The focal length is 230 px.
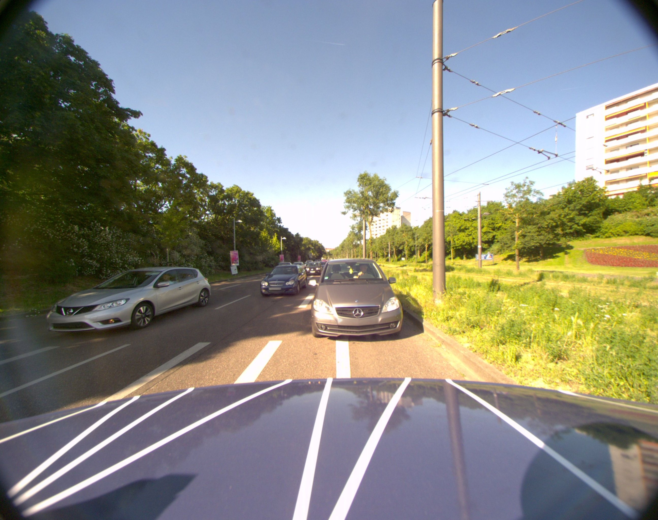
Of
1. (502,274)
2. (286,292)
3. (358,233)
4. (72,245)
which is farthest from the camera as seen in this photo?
(358,233)

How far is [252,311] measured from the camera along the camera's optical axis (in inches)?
314

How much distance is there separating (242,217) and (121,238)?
47.4 ft

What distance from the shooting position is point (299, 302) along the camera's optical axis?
940 centimetres

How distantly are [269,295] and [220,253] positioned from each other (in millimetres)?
21696

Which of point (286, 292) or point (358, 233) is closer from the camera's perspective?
point (286, 292)

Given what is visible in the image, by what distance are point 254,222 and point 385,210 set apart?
1868 centimetres

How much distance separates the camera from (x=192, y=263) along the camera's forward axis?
2058cm

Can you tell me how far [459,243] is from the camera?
4889 cm

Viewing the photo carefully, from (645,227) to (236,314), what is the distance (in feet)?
170

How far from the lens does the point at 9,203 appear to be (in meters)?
8.75

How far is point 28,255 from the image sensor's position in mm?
11468

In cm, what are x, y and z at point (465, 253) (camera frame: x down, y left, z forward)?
(-201, -2936, 5029)

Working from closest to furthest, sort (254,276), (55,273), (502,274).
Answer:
(55,273) < (502,274) < (254,276)

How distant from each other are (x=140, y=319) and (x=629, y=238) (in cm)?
5384

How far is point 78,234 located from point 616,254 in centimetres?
5362

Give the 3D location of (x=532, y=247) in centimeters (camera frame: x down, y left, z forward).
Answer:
(-209, -2821, 3221)

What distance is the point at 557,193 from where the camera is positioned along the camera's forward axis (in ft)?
122

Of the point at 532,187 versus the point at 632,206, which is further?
the point at 632,206

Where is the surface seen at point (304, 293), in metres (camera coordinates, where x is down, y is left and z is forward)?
(1.59, 1.35, 11.97)

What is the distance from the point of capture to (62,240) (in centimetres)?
1327

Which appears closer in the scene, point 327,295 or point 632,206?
point 327,295

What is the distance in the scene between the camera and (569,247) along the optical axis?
35293 mm
